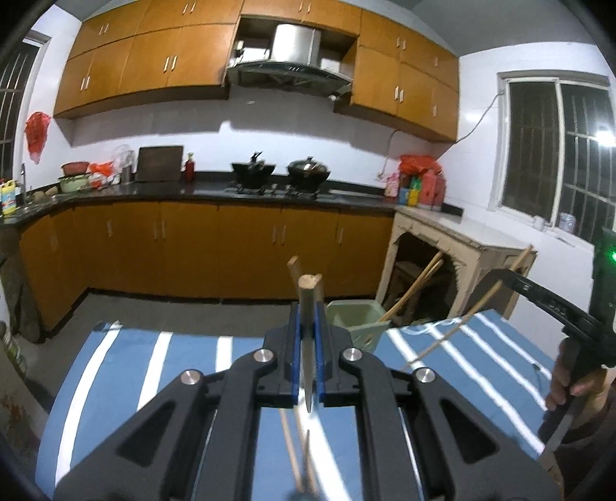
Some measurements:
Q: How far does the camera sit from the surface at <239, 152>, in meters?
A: 1.752 m
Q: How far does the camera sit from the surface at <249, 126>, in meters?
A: 1.696 m
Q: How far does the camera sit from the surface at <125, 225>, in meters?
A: 1.199 m
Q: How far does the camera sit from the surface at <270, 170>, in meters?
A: 1.542 m
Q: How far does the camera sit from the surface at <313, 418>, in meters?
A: 0.311 m
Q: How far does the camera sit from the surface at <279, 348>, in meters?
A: 0.083 m
